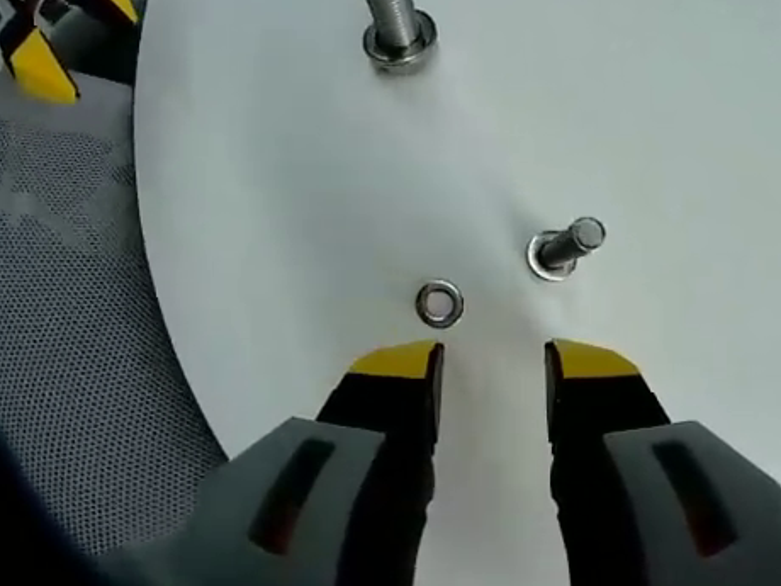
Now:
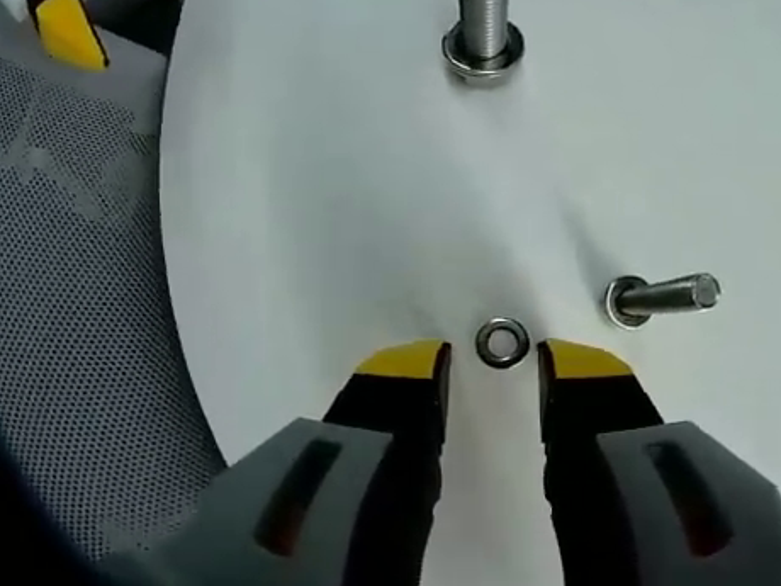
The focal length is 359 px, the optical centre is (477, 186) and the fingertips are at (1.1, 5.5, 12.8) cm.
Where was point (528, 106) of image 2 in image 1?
[449, 87]
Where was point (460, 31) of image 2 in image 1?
[377, 26]
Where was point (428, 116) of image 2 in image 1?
[358, 107]
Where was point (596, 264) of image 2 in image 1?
[521, 224]
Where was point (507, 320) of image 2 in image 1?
[442, 282]
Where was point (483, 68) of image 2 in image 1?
[402, 57]
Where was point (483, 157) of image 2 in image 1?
[408, 138]
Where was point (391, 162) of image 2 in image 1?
[329, 154]
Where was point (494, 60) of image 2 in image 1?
[411, 47]
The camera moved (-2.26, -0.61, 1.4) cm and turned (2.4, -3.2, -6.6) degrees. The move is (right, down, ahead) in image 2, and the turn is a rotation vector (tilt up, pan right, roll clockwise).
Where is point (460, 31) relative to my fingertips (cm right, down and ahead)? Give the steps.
Same point in image 1: (377, 26)
Lens distortion: too large to triangulate
Depth ~ 15.3 cm
Right of the camera ~ -0.8 cm
Down from the camera ~ -7.1 cm
From the fingertips = (right, down, depth) - fingertips = (-0.8, -7.1, 15.3) - (1.1, 5.5, 12.8) = (-1.9, -12.6, 2.5) cm
Between the fingers? no
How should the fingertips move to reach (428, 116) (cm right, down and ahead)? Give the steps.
Same point in image 1: (358, 107)
Lens distortion: too large to triangulate
Depth ~ 15.9 cm
Right of the camera = (x - centre x) * depth / focal length = (428 - 477) * 15.9 / 359 = -2.2 cm
Down from the camera = (y - centre y) * depth / focal length = (116 - 186) * 15.9 / 359 = -3.1 cm
From the fingertips = (right, down, depth) - fingertips = (-2.2, -3.1, 15.9) - (1.1, 5.5, 12.8) = (-3.3, -8.6, 3.1) cm
Between the fingers? no
